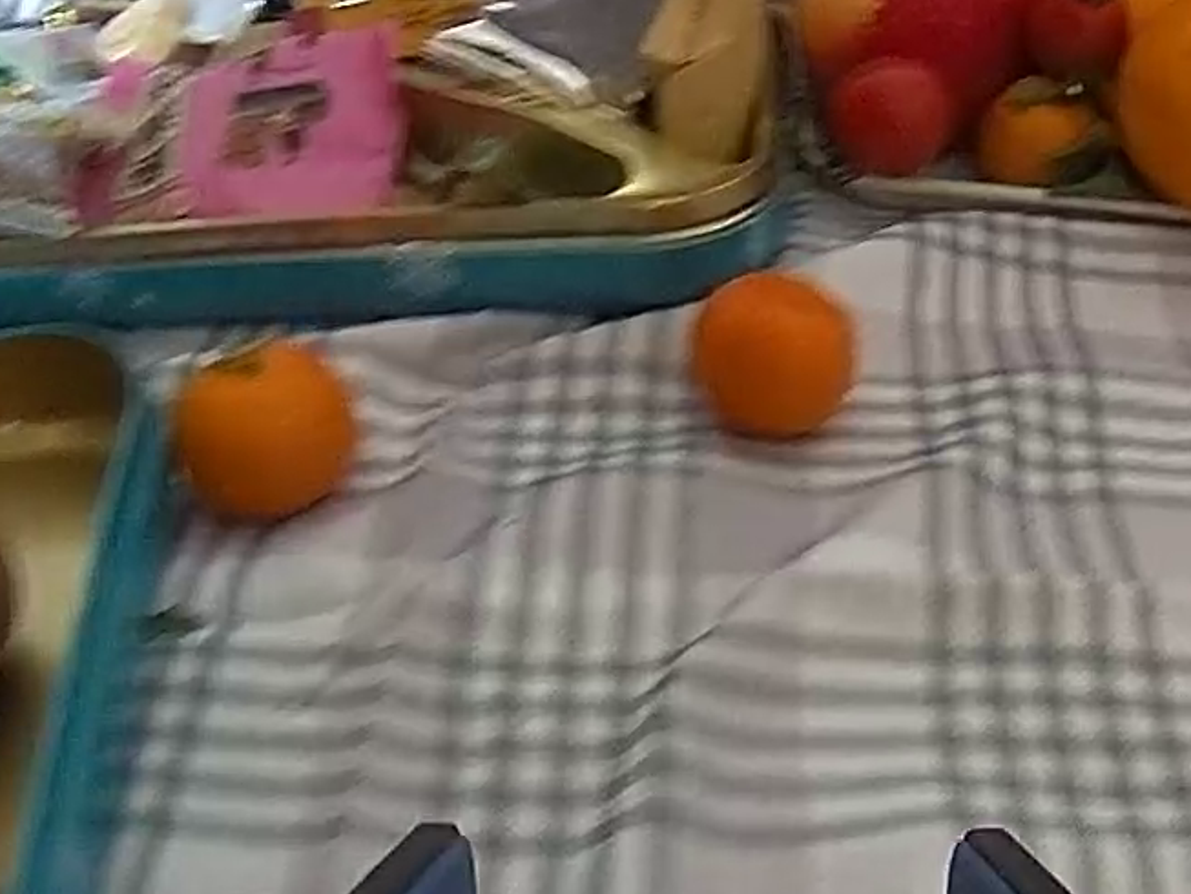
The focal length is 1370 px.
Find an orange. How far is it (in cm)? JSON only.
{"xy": [770, 332], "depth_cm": 30.4}
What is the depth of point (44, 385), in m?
0.30
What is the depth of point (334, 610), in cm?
27.3
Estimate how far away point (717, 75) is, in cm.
35.7
